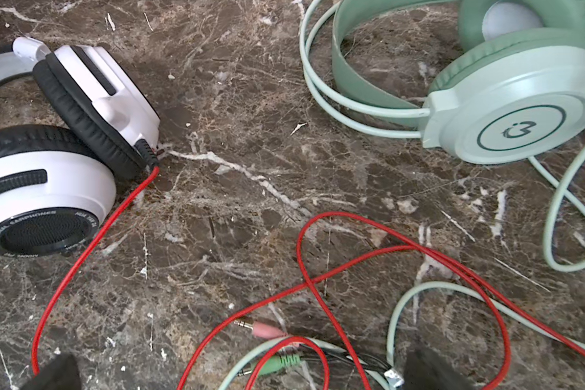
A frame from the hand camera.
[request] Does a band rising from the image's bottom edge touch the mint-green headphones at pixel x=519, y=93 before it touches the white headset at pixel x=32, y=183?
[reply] no
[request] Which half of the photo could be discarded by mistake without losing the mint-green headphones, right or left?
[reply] left
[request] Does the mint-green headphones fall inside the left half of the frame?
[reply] no
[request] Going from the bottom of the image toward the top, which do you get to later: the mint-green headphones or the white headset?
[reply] the mint-green headphones
